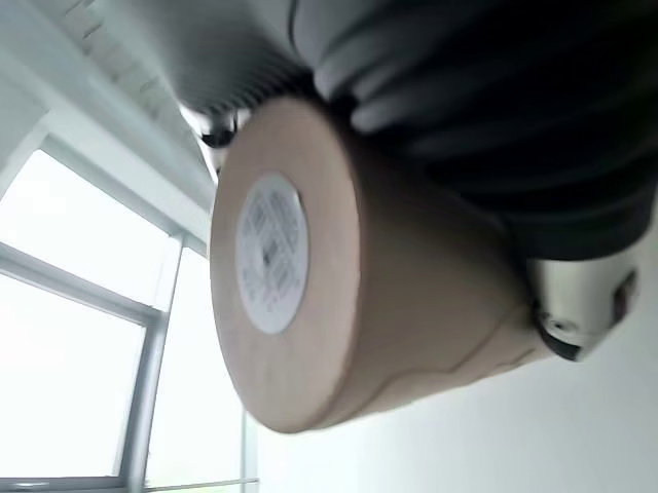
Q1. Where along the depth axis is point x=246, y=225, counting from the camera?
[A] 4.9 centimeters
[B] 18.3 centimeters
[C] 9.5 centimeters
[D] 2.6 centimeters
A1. [C] 9.5 centimeters

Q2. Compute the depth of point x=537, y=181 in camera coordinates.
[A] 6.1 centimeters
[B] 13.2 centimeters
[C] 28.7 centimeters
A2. [A] 6.1 centimeters

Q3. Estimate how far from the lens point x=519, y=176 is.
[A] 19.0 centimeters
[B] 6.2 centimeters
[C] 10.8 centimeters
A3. [B] 6.2 centimeters

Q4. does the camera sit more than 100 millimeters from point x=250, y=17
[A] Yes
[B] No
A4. [B] No

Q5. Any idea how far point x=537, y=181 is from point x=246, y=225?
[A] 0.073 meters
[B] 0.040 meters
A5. [A] 0.073 meters

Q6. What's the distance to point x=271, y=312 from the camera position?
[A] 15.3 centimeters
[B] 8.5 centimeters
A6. [B] 8.5 centimeters

